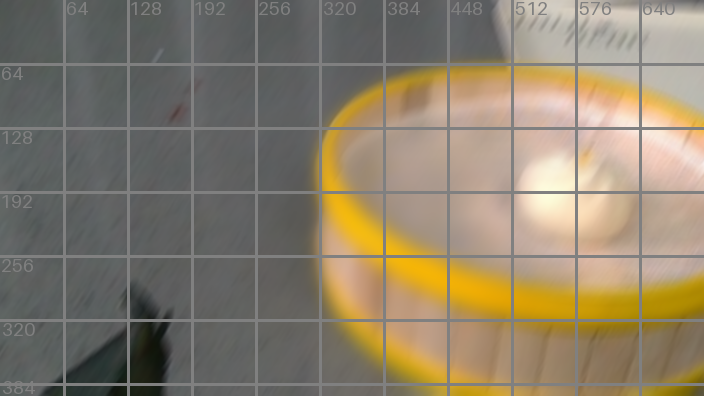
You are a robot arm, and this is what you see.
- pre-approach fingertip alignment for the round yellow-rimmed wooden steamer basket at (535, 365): 1.9 inches to the right, 5.0 inches down
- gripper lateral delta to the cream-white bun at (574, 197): 3.1 inches to the right
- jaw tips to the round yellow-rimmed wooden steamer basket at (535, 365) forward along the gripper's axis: 5.1 inches
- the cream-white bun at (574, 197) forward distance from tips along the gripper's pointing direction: 8.6 inches
